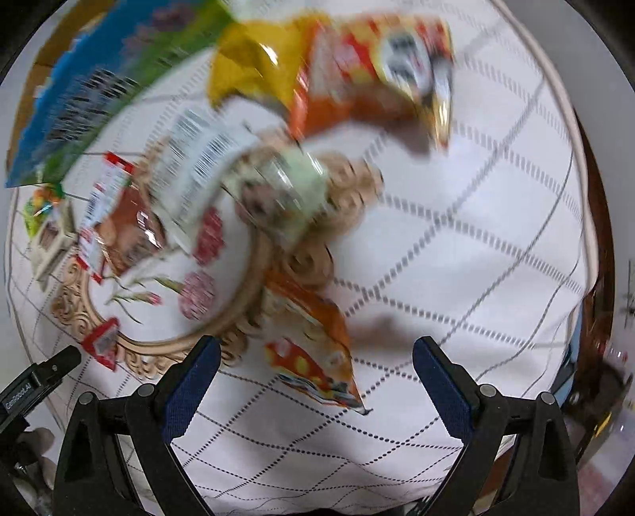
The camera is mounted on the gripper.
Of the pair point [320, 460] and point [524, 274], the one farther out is point [320, 460].
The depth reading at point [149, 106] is 14.9 centimeters.
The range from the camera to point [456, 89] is 10.9 centimeters.
